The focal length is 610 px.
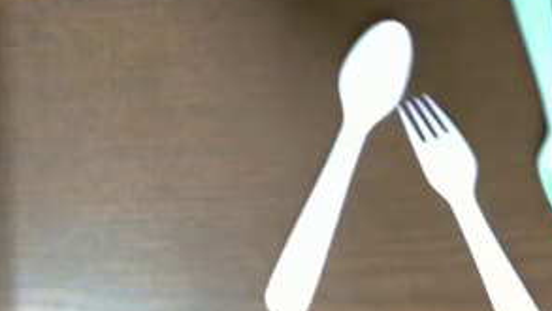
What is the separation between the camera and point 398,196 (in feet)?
1.07

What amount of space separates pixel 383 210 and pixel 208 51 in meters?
0.12

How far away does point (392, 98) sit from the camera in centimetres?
32.8

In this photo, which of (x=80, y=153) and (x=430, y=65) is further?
(x=430, y=65)

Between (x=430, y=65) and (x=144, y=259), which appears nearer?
(x=144, y=259)

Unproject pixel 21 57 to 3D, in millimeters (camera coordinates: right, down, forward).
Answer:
(-134, -52, 308)

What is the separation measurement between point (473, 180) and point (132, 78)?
0.604 ft

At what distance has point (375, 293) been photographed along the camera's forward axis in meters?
0.32

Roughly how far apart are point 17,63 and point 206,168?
114mm

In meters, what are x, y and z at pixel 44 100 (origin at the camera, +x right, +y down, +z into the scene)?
(-0.122, -0.029, 0.308)

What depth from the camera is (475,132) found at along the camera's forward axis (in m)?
0.33

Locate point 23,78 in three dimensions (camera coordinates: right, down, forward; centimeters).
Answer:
(-13.3, -4.1, 30.7)

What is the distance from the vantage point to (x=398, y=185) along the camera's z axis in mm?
326

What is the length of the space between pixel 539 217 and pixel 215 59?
0.612 ft

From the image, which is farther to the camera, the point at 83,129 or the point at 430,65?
the point at 430,65

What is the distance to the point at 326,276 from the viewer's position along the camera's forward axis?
32.0cm

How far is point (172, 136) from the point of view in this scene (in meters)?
0.32

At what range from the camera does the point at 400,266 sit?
1.065 feet

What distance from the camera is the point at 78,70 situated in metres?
0.31

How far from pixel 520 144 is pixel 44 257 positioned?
0.834 feet

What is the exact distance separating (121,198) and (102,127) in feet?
0.13
